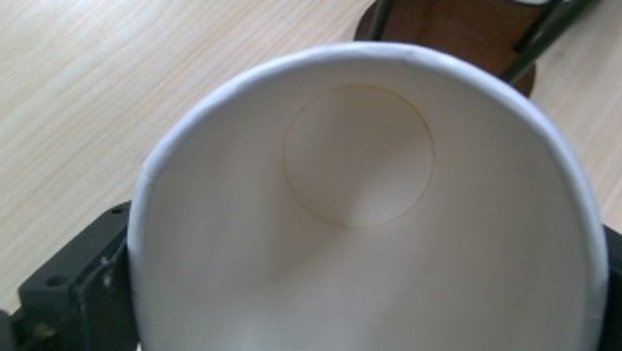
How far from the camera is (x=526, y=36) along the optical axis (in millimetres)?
246

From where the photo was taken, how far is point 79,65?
0.822 feet

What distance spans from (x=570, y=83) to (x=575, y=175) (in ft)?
0.775

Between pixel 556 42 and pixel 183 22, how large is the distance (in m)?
0.234

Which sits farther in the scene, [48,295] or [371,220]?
[371,220]

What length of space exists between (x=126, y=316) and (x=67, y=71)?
226mm

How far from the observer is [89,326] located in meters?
0.062

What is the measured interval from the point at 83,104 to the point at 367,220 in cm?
18.8

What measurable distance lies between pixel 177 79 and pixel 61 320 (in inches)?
8.28

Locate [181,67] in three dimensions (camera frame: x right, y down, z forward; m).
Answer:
(-0.078, -0.064, 0.254)

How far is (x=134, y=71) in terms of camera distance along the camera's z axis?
251mm

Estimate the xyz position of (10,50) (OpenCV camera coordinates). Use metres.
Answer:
(-0.183, -0.076, 0.252)

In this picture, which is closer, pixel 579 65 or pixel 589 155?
pixel 589 155

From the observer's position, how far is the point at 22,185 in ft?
0.733

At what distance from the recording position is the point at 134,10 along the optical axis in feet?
0.874

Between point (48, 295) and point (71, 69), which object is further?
point (71, 69)

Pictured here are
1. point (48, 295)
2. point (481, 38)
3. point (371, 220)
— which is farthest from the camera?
point (481, 38)

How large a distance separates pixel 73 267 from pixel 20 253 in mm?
186

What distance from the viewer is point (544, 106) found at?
0.258 m

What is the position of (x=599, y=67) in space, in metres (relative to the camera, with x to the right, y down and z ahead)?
(0.177, -0.066, 0.270)

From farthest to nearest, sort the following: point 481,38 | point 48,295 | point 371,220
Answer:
point 481,38 → point 371,220 → point 48,295

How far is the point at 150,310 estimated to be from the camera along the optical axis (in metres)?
0.076

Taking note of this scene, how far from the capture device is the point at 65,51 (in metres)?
0.253
